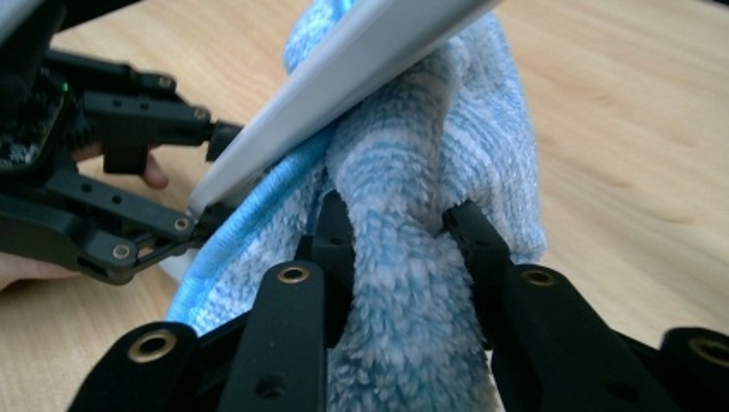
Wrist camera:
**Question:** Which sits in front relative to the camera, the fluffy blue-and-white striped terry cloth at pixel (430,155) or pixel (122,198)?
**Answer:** The fluffy blue-and-white striped terry cloth at pixel (430,155)

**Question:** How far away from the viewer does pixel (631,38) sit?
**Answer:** 293 mm

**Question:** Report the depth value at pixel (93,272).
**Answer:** 129 mm

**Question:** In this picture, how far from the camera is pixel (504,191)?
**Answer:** 108 mm

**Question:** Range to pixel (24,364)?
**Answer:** 170 mm

